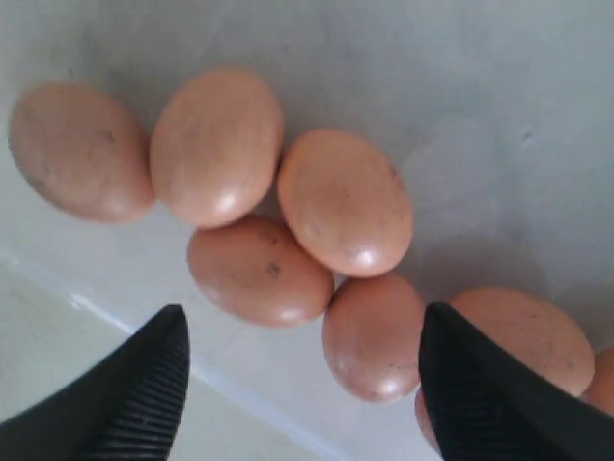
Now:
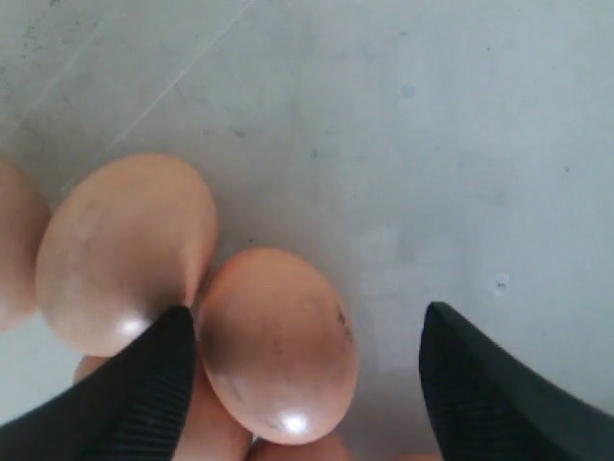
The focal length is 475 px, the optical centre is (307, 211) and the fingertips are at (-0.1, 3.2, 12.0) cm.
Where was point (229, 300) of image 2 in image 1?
[302, 167]
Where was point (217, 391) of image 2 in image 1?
[302, 241]
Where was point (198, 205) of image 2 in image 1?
[265, 103]
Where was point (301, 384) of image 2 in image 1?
[369, 217]
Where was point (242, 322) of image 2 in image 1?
[315, 179]
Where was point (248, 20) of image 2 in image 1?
out of view
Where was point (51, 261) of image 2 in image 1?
[164, 152]
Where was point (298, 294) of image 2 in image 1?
[355, 157]
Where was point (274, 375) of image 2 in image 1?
[346, 213]
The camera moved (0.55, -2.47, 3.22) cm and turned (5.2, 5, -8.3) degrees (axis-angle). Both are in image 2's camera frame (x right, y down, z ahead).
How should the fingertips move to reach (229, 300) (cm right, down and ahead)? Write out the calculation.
In image 1: (302, 167)
Lens distortion: small
Corrected for the turn = (302, 167) rotated by (-5.2, -5, 8.3) degrees = (264, 207)
Disparity in y = 207 − 300 = -93 px
Pixels from centre = 207 − 211 = -4 px
Depth = (focal length × move down − pixels from centre × move ahead) / disparity = (475 × (-2.47) − (-4) × 3.22) / (-93) = (-1173.25 − (-12.88)) / (-93) = -1160.37 / (-93) = 12.5 cm
Right of the camera = (x − centre x) × depth / focal length = (229 − 307) × 12.5 / 475 = -2.1 cm
Down from the camera = (y − centre y) × depth / focal length = (300 − 211) × 12.5 / 475 = 2.3 cm
Offset = (right, down, depth) − fingertips = (-2.1, 2.3, 12.5) − (-0.1, 3.2, 12.0) = (-2.0, -0.9, 0.5) cm
Between the fingers? maybe
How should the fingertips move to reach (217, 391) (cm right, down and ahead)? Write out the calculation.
In image 1: (302, 241)
Lens distortion: small
Corrected for the turn = (302, 241) rotated by (-5.2, -5, 8.3) degrees = (253, 281)
Disparity in y = 281 − 391 = -110 px
Pixels from centre = 281 − 211 = 70 px
Depth = (focal length × move down − pixels from centre × move ahead) / disparity = (475 × (-2.47) − 70 × 3.22) / (-110) = (-1173.25 − 225.4) / (-110) = -1398.65 / (-110) = 12.7 cm
Right of the camera = (x − centre x) × depth / focal length = (217 − 307) × 12.7 / 475 = -2.4 cm
Down from the camera = (y − centre y) × depth / focal length = (391 − 211) × 12.7 / 475 = 4.8 cm
Offset = (right, down, depth) − fingertips = (-2.4, 4.8, 12.7) − (-0.1, 3.2, 12.0) = (-2.3, 1.6, 0.7) cm
Between the fingers? maybe
